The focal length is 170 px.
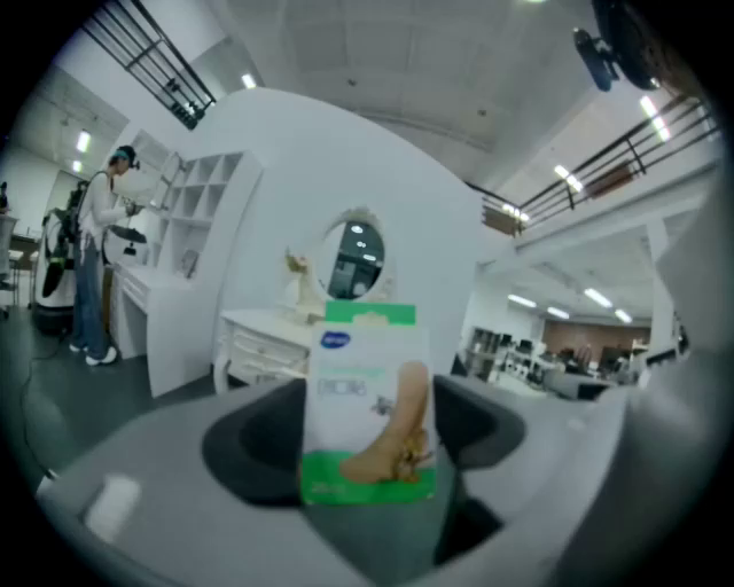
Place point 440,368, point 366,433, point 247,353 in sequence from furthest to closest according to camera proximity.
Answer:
point 440,368 → point 247,353 → point 366,433

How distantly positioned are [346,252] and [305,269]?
29.4cm

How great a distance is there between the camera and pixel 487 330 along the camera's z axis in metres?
3.631

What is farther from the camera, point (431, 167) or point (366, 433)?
point (431, 167)

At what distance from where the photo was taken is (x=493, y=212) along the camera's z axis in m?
2.811

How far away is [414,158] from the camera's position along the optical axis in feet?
3.836

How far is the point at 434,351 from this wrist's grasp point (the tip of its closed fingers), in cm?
113.8

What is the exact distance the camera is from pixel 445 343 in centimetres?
110.5

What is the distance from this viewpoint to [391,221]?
3.746ft

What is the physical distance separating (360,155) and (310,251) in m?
0.898

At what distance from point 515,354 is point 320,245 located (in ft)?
19.892

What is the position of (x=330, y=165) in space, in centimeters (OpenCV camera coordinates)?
(-29.4, -101.3, 116.8)

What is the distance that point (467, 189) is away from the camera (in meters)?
1.158

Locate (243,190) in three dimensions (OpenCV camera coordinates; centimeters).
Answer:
(-98.5, -81.6, 107.7)

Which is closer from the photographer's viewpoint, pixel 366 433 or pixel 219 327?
pixel 366 433

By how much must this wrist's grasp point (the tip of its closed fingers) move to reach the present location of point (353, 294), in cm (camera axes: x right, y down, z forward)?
(-10.1, -5.0, 101.0)

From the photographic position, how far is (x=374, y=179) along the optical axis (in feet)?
3.802

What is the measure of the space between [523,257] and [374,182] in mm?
3142

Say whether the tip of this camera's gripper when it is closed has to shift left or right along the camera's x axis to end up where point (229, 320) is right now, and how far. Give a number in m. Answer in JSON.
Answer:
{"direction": "left", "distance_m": 0.663}

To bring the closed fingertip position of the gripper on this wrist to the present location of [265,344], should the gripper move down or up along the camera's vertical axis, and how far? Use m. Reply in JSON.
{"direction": "down", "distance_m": 0.173}

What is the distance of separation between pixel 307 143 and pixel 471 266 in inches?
66.44

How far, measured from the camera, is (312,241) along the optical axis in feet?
3.600

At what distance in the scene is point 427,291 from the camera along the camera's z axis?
1120 millimetres

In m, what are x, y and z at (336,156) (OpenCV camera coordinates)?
(-0.255, -1.111, 1.172)

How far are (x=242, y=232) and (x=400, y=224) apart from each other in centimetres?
122.4

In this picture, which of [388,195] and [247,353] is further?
[388,195]

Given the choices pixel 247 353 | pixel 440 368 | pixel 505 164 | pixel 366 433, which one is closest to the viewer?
pixel 366 433
